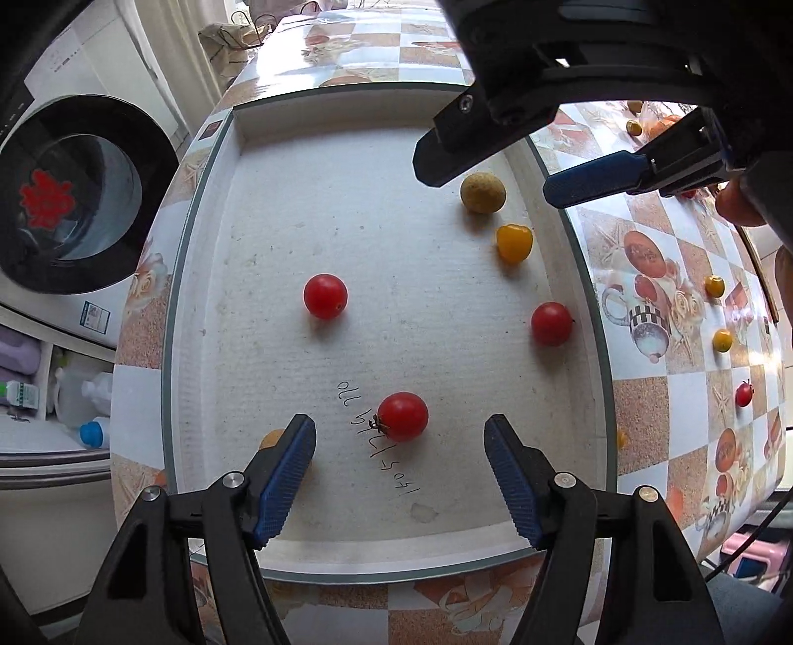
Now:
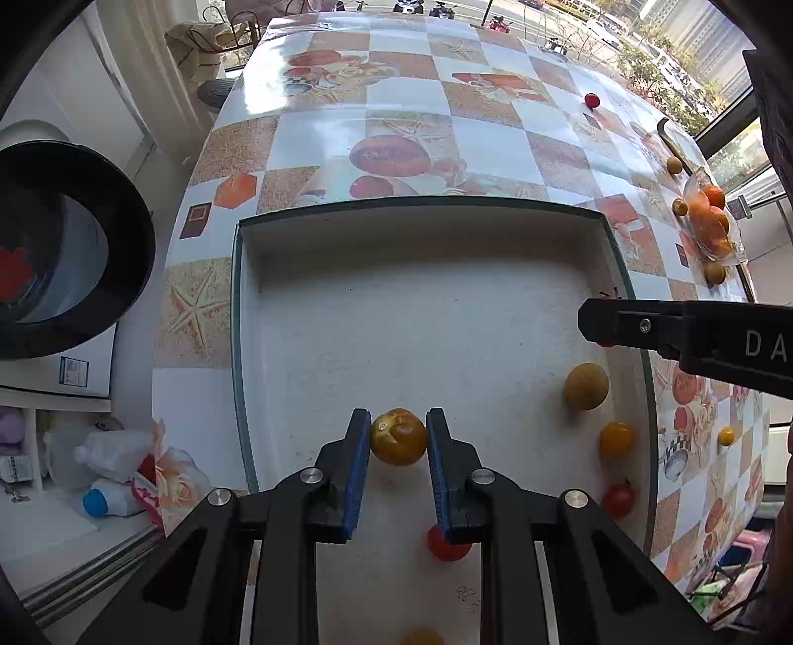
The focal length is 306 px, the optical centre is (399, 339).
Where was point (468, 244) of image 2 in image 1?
[387, 121]
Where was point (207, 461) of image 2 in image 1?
[171, 255]
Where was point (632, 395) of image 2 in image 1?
[543, 211]
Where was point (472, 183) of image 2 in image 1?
hidden
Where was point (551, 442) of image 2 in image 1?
[449, 240]
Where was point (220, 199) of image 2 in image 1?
hidden
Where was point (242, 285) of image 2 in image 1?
[227, 135]
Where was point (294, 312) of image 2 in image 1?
[258, 160]
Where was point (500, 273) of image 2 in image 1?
[410, 134]
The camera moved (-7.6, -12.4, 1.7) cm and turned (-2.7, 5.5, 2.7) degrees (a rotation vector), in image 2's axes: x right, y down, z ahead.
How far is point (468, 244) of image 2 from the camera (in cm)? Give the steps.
In image 1: (387, 121)
Lens distortion: too large to triangulate
Depth by eye ≈ 16.8 cm
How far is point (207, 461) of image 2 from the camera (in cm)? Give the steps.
In image 1: (171, 255)
Lens distortion: too large to triangulate
Depth by eye ≈ 13.0 cm
